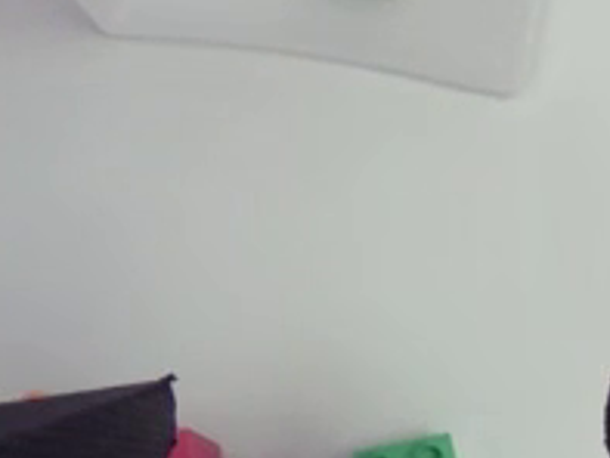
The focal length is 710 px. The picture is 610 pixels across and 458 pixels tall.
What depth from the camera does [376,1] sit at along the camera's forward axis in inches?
10.71

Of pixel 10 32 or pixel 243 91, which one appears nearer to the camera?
pixel 243 91

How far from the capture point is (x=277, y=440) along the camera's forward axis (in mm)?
241

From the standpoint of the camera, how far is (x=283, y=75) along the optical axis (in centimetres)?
31.7

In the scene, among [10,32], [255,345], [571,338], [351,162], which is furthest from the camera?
[10,32]

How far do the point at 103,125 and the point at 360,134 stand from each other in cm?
12.5

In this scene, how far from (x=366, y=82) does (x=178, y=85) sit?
0.298 ft

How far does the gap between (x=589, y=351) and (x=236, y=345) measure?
0.422 feet

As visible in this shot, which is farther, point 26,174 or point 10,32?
point 10,32

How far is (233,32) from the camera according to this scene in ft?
1.062

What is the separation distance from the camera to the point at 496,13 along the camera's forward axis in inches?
10.50

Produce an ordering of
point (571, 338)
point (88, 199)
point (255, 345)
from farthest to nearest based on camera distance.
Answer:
point (88, 199) → point (255, 345) → point (571, 338)

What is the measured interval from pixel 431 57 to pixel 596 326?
13.5cm

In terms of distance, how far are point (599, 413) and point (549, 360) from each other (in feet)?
0.085

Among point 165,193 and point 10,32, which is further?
point 10,32

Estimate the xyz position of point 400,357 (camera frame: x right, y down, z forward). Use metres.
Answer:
(0.034, 0.046, 0.246)

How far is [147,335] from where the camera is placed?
0.271 m

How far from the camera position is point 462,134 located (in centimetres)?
28.3

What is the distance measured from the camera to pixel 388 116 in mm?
294

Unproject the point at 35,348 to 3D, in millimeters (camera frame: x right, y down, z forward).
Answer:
(-114, 50, 279)

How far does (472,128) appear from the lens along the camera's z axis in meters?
0.283

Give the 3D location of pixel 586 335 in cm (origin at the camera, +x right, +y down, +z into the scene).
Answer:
(9.9, 3.8, 23.4)

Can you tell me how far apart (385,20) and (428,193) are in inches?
2.83
